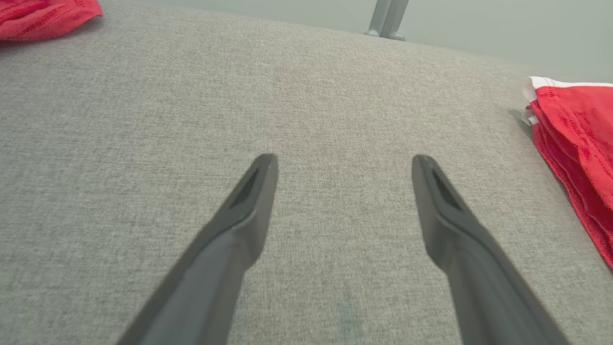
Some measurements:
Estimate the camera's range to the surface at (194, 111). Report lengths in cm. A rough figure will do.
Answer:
approximately 20 centimeters
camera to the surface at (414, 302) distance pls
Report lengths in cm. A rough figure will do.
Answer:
approximately 15 centimeters
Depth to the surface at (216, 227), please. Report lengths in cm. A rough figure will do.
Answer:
approximately 8 centimeters
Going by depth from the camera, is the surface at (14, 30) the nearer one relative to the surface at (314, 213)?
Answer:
nope
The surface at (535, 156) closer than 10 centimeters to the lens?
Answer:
nope
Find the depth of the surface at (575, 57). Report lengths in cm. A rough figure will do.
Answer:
approximately 75 centimeters
